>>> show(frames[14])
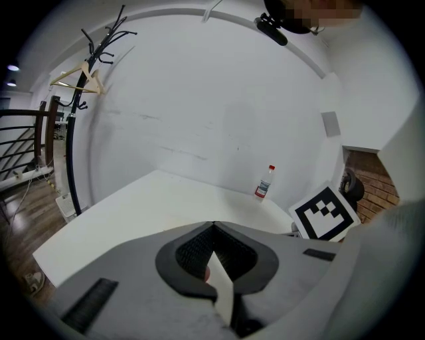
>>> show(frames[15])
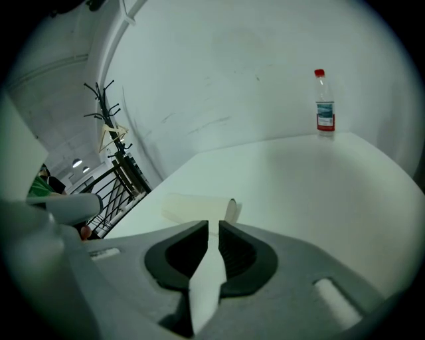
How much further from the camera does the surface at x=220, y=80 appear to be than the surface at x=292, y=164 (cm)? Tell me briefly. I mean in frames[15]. Around 13.7 cm, I think.
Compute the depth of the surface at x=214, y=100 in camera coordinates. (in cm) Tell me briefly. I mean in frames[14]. Somewhere near 53.2 cm.
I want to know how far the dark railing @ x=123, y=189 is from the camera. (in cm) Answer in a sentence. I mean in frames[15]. Its depth is about 252.6 cm.
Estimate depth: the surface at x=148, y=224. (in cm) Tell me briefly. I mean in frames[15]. 21.8 cm.
